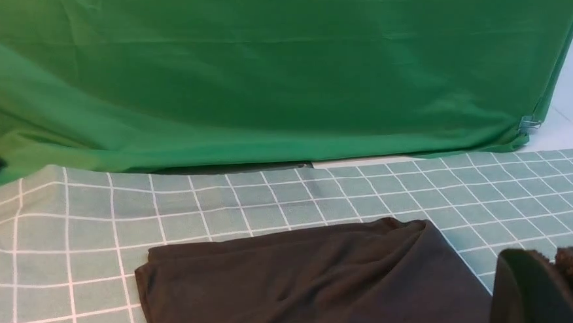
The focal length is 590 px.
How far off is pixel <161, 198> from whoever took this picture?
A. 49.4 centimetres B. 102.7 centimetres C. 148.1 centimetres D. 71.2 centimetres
D
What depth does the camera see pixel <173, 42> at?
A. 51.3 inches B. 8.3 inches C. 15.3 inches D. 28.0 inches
D
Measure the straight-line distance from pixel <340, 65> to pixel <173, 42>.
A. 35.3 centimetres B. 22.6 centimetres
B
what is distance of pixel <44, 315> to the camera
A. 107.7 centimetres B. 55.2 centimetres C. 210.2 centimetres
B
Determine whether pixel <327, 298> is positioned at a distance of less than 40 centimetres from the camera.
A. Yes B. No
B
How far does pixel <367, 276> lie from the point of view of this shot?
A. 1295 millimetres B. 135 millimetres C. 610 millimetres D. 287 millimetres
C
